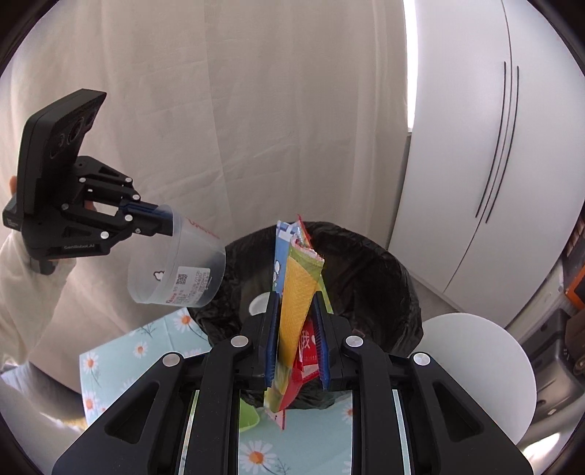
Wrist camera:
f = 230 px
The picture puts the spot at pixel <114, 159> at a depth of 364 mm.
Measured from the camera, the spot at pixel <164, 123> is 400 mm away.
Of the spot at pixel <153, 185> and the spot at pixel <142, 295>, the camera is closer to the spot at pixel <142, 295>.
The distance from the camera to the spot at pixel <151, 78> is 321 mm.
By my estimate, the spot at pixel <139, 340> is 365 mm from the camera.
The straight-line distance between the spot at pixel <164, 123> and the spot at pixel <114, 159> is 143 mm.
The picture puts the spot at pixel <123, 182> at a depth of 164 mm.
